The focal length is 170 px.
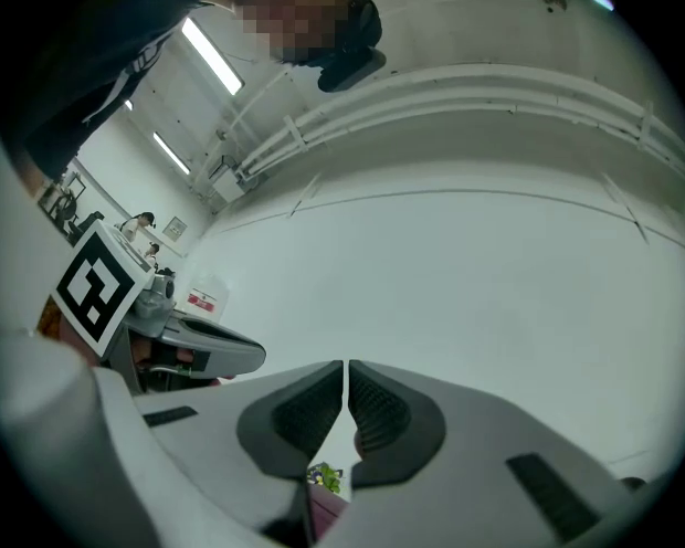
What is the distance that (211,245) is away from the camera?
2.220m

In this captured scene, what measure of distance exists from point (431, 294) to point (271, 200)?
2.135 metres

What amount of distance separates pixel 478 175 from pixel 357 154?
4.733 ft

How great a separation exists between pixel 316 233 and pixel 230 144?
2.700m

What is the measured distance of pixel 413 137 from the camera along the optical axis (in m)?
1.478

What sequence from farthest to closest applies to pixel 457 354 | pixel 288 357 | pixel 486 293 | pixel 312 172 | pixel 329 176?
pixel 312 172 → pixel 329 176 → pixel 288 357 → pixel 486 293 → pixel 457 354

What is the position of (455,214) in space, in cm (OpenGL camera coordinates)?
(52.3, 27.7, -66.0)

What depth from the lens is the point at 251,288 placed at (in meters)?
1.006

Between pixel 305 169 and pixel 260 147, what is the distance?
767 mm

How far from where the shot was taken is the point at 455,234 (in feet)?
1.989

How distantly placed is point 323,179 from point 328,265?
4.216 feet

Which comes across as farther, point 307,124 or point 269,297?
point 307,124

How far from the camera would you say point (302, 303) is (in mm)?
748

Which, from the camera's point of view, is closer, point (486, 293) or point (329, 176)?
point (486, 293)

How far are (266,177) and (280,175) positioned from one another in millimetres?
269

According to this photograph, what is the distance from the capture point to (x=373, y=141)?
1819 mm

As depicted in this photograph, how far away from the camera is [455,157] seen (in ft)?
3.272

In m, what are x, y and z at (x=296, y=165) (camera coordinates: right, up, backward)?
(-0.780, 1.844, -2.493)

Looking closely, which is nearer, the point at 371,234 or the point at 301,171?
the point at 371,234

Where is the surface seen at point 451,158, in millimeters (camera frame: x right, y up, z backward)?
(841, 906, -1006)

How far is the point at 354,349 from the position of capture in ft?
1.735

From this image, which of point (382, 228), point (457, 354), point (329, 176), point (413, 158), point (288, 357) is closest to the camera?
point (457, 354)

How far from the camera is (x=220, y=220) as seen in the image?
303.8 cm
